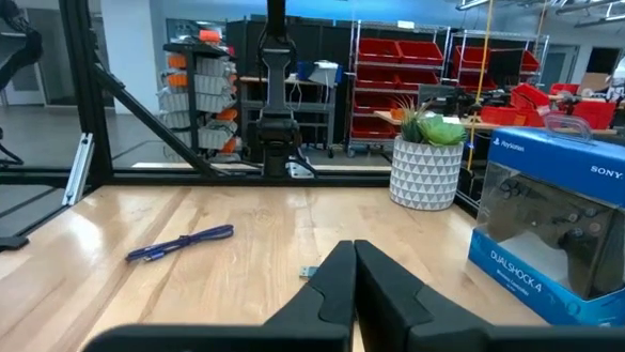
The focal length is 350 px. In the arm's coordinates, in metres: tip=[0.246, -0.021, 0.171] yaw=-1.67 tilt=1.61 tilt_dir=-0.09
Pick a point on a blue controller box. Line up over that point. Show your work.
Blue controller box: pixel (564, 241)
Spot straight below the gripper: below the image
Gap right in the image ≈ 0.245 m
Gap up in the image ≈ 0.221 m
Image right, in the arm's axes = (cos(yaw), sin(yaw)) = (cos(-1.67), sin(-1.67)) = (-0.099, -0.995)
Image up, in the arm's axes = (-sin(yaw), cos(yaw)) = (0.995, -0.099)
Move = gap right · image right + gap up · image up = 0.245 · (-0.099, -0.995) + 0.221 · (0.995, -0.099) = (0.196, -0.266) m
New position = tip + move = (0.246, -0.021) + (0.196, -0.266) = (0.442, -0.287) m
Length of the move = √(0.196² + (-0.266)²) = 0.330 m
Lined up before the move (within 0.02 m)? 0.330 ≥ 0.02, so no
